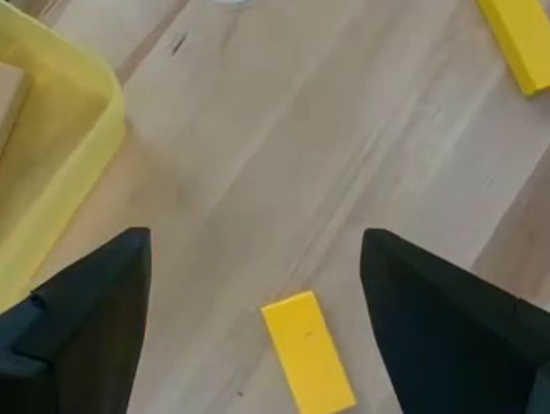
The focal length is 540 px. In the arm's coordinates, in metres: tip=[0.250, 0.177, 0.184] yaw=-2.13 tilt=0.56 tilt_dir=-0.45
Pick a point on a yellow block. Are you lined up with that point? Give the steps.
Yellow block: at (292, 316)
Spot straight below the gripper: (261, 270)
Error right in the picture ~ 0.015 m
Error up in the picture ~ -0.025 m
Picture right, in the arm's axes = (cos(yaw), sin(yaw)) = (cos(-2.13), sin(-2.13)) = (-0.531, -0.848)
Picture up, in the arm's axes = (-sin(yaw), cos(yaw)) = (0.848, -0.531)
Move = error right * picture right + error up * picture up = 0.015 * (-0.531, -0.848) + (-0.025) * (0.848, -0.531) = (-0.029, 0.001) m
Goal = tip + move = (0.250, 0.177) + (-0.029, 0.001) = (0.221, 0.178) m
Length of the move = sqrt((-0.029)**2 + 0.001**2) = 0.029 m
Lined up (within 0.02 m)? 0.029 >= 0.02, so no
